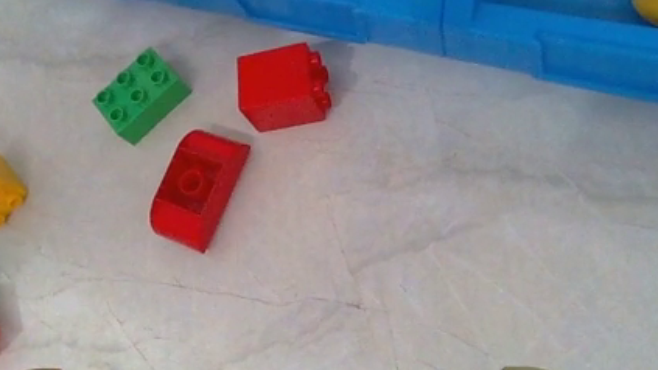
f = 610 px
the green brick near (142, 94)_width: 2 inches.
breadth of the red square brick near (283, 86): 2 inches.
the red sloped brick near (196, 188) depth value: 13 inches.
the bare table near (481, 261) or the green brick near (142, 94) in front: The bare table.
